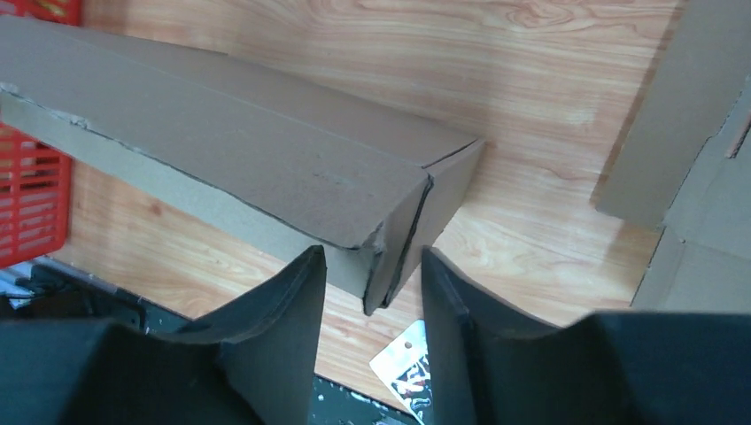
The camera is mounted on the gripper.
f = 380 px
Operator: How far does the hand have to reach forward to get level with the box at (304, 167)?
Robot: Roughly 2.9 cm ahead of the tips.
Operator: Is the robot's tool lined up with the box at (304, 167), allowing 1 cm of error? Yes or no?
Robot: No
